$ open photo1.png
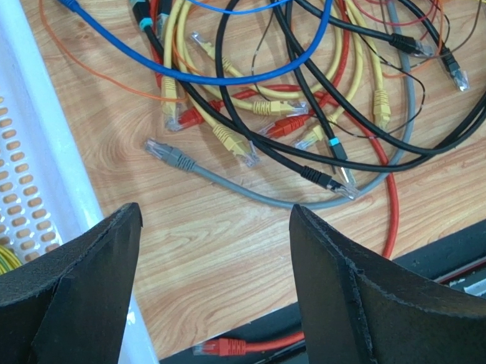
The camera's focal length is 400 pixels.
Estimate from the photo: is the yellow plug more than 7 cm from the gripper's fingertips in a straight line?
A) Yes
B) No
A
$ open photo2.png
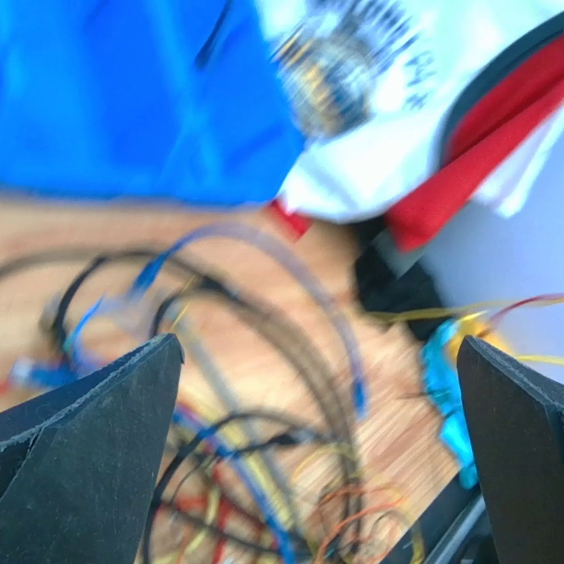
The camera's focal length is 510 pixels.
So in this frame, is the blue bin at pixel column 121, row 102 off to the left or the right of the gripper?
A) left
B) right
A
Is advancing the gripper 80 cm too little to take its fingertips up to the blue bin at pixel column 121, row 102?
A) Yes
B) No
B
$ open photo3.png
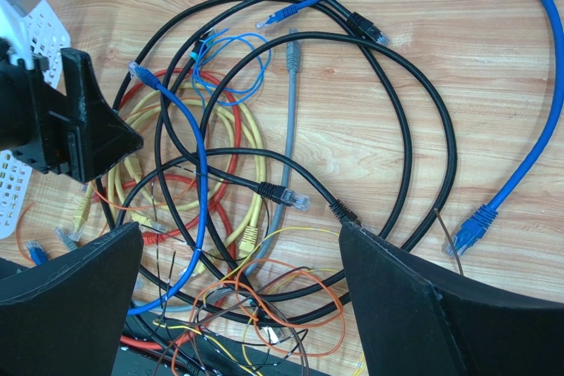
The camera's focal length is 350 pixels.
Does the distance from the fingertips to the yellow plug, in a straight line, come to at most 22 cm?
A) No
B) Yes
B
